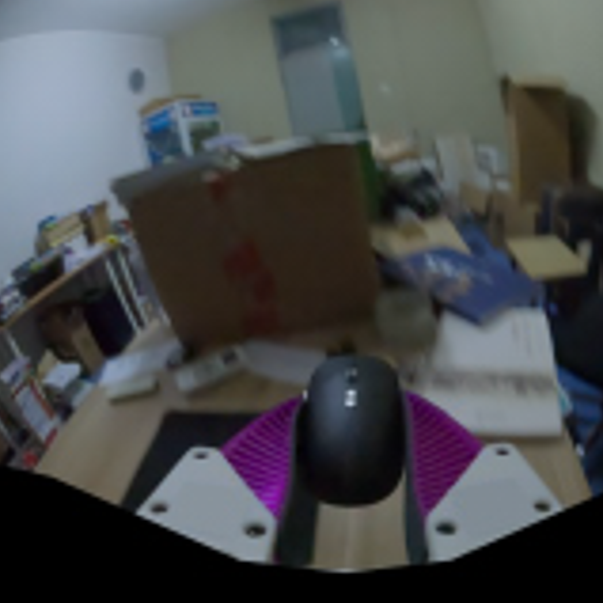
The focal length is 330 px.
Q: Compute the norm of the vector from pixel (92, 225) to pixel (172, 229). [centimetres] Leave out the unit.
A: 241
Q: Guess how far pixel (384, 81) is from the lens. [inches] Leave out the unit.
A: 113
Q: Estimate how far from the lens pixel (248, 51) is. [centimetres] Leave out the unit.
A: 304
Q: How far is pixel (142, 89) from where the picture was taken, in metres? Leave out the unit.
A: 2.98
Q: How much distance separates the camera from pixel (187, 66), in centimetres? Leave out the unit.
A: 327
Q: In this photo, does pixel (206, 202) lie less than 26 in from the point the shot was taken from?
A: yes
